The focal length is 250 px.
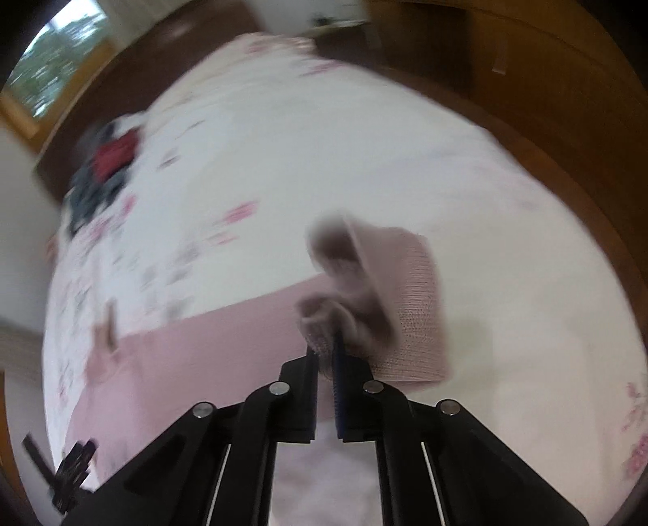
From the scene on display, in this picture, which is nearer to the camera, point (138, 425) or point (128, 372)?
point (138, 425)

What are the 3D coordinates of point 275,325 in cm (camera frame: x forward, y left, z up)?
(20.7, 4.2, -4.4)

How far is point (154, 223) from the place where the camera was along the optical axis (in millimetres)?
378

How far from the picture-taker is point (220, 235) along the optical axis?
28.2 centimetres

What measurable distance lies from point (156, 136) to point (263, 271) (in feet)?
2.875

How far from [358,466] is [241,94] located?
2.482ft

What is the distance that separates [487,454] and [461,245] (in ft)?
0.561

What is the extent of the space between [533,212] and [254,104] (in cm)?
54.3

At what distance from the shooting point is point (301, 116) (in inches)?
13.61

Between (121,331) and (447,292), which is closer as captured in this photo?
(447,292)

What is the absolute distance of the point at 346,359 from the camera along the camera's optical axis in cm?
9.4

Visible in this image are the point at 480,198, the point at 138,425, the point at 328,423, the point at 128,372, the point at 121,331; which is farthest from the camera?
the point at 121,331

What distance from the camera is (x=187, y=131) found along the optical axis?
0.521 metres

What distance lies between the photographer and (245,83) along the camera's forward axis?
53.9 cm

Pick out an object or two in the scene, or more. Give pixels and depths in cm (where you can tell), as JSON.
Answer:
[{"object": "dark wooden floor", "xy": [546, 101]}, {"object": "sleeve", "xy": [211, 336], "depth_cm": 22.8}]

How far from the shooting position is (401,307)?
0.126 m

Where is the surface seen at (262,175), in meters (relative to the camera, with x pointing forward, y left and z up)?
(0.302, 0.081, 0.130)

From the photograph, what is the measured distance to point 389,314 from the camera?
0.413ft
